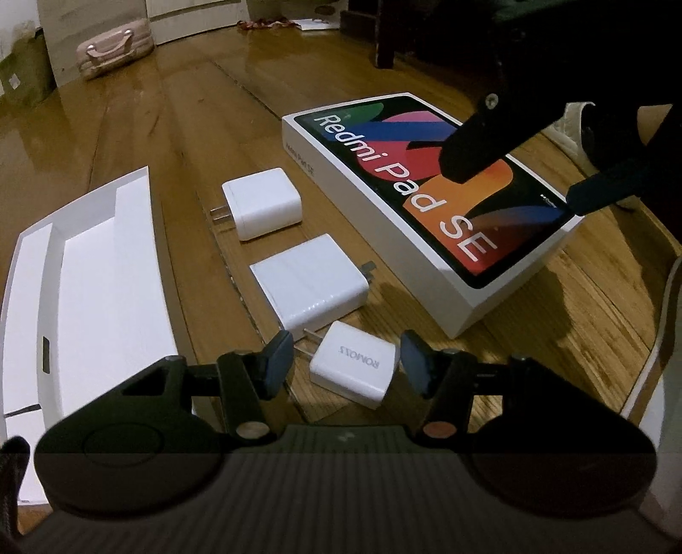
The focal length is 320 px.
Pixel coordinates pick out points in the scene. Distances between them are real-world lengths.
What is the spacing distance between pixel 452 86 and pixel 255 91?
35.0 cm

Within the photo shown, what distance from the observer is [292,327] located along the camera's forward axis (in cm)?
17.3

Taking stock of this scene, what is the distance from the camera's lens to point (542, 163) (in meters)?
0.35

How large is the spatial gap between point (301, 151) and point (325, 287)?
0.523ft

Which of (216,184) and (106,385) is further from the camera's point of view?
(216,184)

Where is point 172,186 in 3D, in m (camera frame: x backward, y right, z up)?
(-0.284, -0.175, 0.081)

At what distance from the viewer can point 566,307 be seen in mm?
211

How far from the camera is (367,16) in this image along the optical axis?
0.66 meters

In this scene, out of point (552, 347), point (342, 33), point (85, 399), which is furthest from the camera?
point (342, 33)

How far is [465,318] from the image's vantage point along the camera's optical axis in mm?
172

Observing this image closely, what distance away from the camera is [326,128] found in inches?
10.97

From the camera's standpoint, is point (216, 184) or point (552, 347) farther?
point (216, 184)

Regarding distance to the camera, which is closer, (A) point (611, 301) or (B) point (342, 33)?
(A) point (611, 301)

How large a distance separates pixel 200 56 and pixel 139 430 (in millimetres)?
882

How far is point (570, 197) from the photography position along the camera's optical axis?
0.473 feet

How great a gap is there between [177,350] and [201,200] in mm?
170

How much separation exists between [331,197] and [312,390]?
16.1 cm

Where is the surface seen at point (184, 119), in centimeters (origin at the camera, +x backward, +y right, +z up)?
(-38.4, -23.0, 21.1)

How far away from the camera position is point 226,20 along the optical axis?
0.90m

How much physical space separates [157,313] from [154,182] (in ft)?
0.66

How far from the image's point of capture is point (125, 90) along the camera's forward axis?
515 millimetres

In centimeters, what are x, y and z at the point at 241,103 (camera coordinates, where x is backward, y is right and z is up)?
(-41.2, -15.2, 24.0)

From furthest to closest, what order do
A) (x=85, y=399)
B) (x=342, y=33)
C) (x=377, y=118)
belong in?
(x=342, y=33)
(x=377, y=118)
(x=85, y=399)
